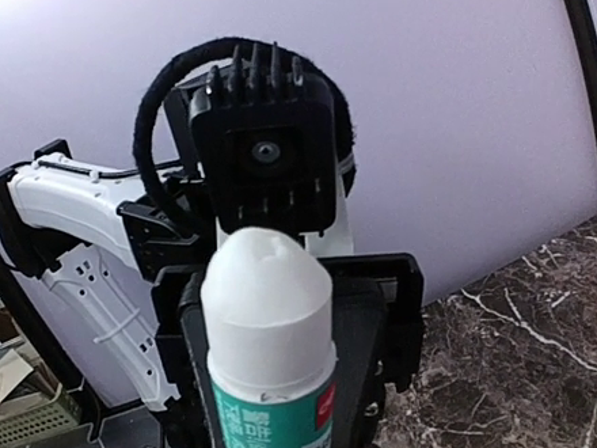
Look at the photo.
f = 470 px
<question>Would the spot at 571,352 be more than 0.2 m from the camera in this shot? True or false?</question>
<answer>true</answer>
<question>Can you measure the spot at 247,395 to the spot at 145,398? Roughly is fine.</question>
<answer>~0.45 m</answer>
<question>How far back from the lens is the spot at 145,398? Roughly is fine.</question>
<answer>~0.46 m</answer>
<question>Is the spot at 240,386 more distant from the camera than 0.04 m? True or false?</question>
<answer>true</answer>
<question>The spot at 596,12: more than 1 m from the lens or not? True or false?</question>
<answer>false</answer>
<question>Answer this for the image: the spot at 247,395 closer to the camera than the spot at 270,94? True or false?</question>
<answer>true</answer>
